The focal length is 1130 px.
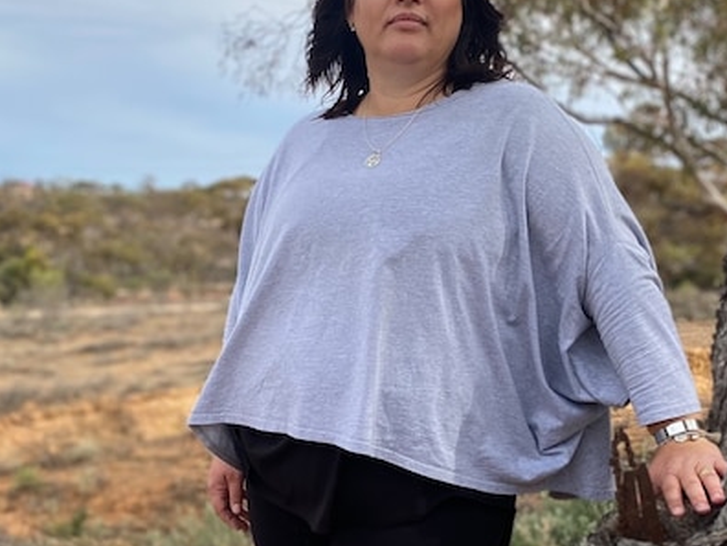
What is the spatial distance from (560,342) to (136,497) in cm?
846

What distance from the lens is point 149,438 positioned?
1142 centimetres

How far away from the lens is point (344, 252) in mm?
1660

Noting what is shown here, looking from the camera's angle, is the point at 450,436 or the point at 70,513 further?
the point at 70,513

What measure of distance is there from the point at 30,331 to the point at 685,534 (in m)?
17.0

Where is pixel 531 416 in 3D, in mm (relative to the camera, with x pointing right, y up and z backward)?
(240, -205, -1629)

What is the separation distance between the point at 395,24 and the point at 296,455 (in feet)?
2.23

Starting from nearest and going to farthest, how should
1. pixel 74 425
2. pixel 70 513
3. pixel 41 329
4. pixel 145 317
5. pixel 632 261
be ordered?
pixel 632 261
pixel 70 513
pixel 74 425
pixel 41 329
pixel 145 317

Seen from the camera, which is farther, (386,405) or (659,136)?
(659,136)

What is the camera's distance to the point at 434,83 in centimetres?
182

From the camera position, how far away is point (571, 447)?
1.64 meters

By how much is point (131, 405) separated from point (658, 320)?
1101cm

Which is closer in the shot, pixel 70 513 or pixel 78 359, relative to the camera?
pixel 70 513

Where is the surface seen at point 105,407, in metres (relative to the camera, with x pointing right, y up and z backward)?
(-2.74, -1.42, -11.96)

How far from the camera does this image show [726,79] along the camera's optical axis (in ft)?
42.3

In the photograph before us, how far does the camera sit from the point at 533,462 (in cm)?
160

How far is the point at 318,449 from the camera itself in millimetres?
1632

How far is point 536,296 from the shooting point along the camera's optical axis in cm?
164

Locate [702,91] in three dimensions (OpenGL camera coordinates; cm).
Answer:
(384, 206, -1298)

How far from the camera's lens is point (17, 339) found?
17.1 m

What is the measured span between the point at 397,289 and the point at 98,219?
118 feet

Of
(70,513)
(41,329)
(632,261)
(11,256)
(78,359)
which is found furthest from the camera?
(11,256)

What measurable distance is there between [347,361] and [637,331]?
40cm
